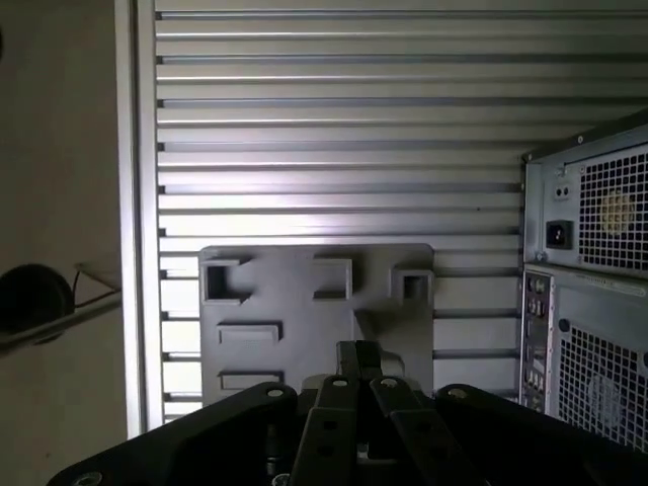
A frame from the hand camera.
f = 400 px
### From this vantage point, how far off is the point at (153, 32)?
Around 14.3 in.

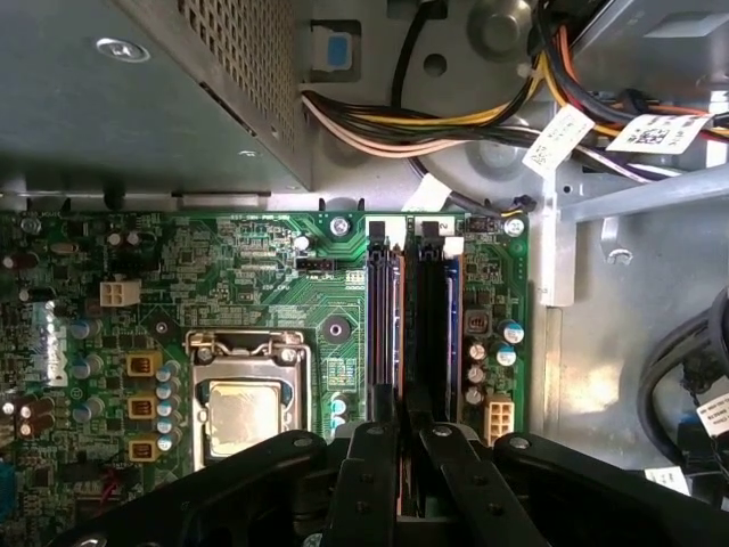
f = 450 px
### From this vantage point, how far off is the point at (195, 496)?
Around 3.4 in.

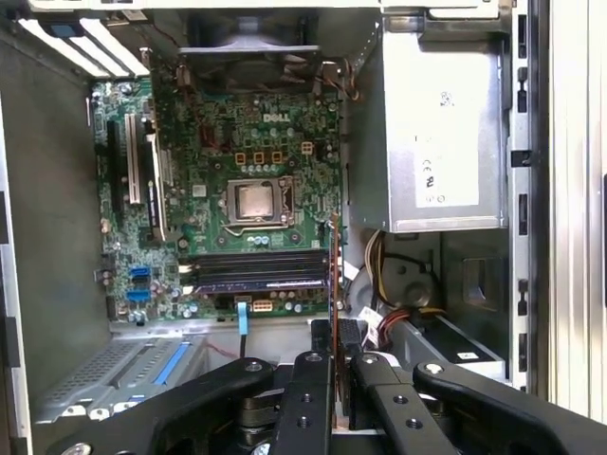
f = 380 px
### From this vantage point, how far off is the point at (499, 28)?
Around 9.2 in.

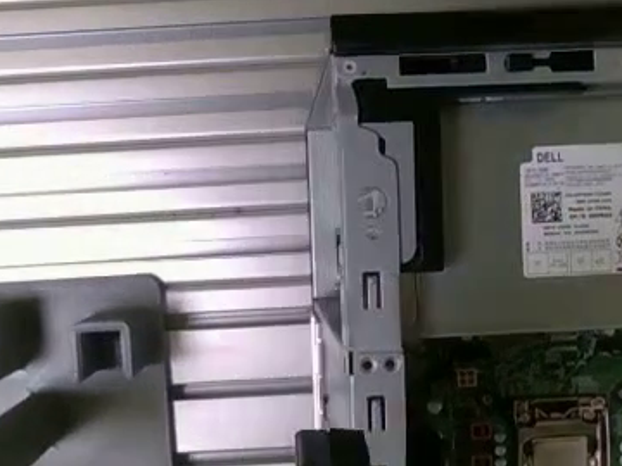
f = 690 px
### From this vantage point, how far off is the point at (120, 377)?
Around 14.4 in.

